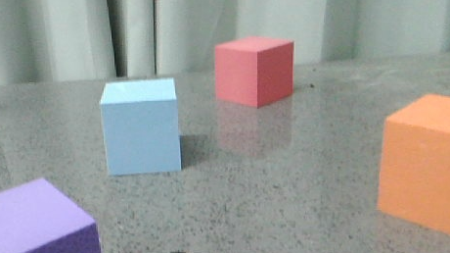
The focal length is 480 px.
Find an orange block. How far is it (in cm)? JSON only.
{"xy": [428, 149], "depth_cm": 27.2}
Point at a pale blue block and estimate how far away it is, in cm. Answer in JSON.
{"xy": [139, 108], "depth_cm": 37.1}
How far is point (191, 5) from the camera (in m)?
0.664
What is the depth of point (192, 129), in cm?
47.5
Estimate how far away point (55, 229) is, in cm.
20.6
